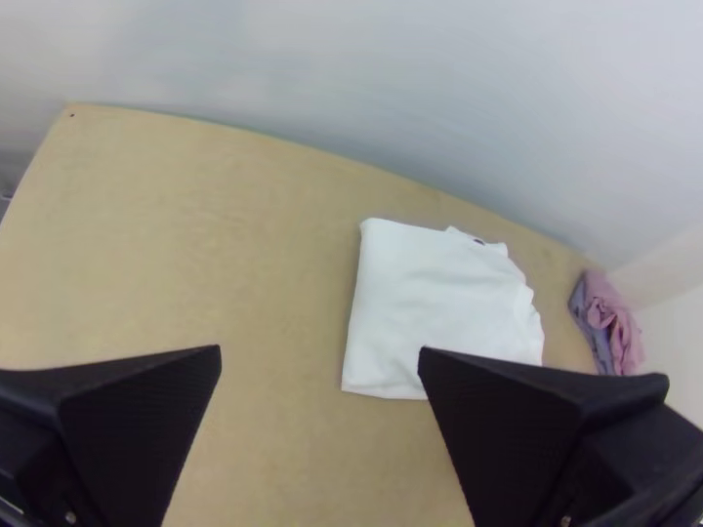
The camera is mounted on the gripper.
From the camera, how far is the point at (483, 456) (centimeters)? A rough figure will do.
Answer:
roughly 7 cm
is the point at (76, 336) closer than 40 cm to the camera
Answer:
yes
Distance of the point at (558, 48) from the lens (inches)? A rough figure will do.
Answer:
roughly 12 in
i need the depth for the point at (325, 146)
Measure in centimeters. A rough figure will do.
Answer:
roughly 50 cm
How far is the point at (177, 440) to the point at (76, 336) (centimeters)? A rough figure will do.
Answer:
roughly 31 cm
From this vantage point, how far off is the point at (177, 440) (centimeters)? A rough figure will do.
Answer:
roughly 7 cm
